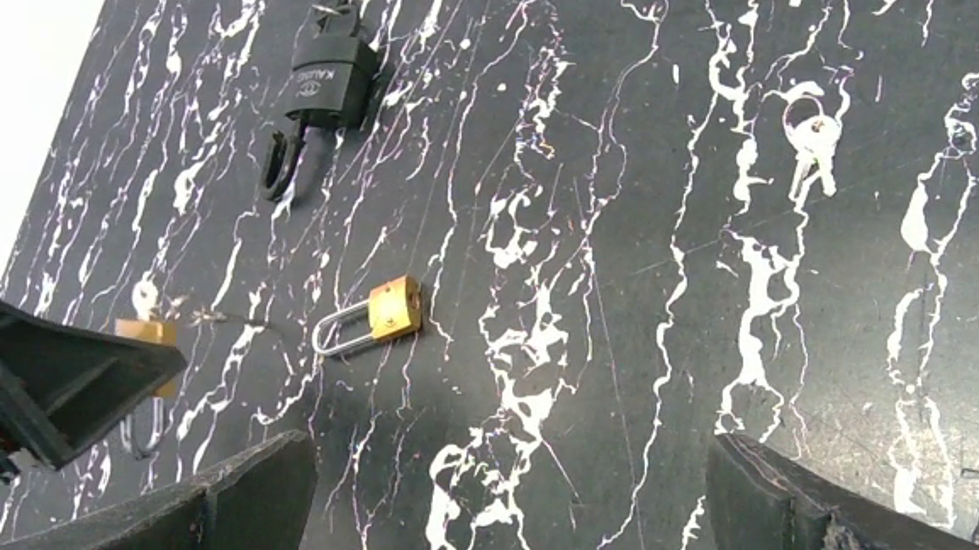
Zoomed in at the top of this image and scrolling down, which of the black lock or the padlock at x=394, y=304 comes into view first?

the black lock

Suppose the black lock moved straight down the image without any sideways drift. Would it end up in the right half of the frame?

no

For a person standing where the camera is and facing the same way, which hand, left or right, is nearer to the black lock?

left

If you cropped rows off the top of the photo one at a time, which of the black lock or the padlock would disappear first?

the black lock

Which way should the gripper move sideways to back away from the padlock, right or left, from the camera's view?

right

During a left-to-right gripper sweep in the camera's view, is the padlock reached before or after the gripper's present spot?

before

